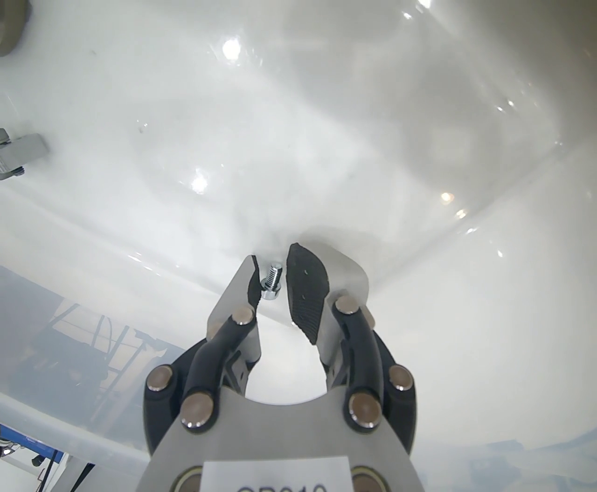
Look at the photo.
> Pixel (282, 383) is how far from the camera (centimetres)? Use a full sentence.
Along the camera's viewing axis, pixel (282, 383) is 24.1 cm out.
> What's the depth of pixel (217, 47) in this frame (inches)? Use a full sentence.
The range from the camera to pixel (217, 47) is 3.1 in.
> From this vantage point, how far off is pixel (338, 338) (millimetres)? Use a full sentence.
Pixel (338, 338) lies at roughly 80 mm from the camera.
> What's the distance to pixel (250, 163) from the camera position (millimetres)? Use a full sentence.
From where the picture was taken, pixel (250, 163) is about 103 mm away.
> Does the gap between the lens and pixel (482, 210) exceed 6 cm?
Yes.
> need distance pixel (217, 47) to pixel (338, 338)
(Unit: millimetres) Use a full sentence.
The distance from pixel (217, 47) to pixel (338, 338) is 115 mm.
